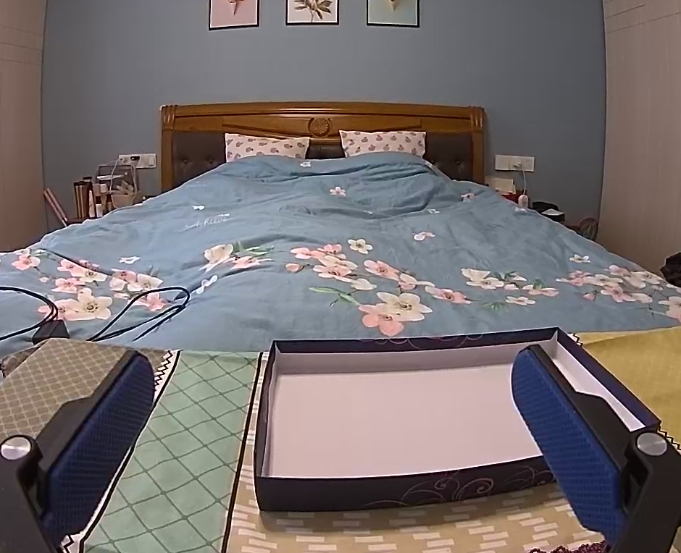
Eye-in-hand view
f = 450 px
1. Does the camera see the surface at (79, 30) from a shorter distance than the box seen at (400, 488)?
No.
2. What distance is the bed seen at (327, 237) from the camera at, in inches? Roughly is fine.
42 inches.
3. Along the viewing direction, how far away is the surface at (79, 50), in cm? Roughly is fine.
218 centimetres.
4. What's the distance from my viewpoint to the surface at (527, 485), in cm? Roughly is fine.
26 centimetres.
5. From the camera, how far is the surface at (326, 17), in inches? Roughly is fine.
85 inches.
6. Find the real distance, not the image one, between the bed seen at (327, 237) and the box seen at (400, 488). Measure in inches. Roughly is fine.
34 inches.
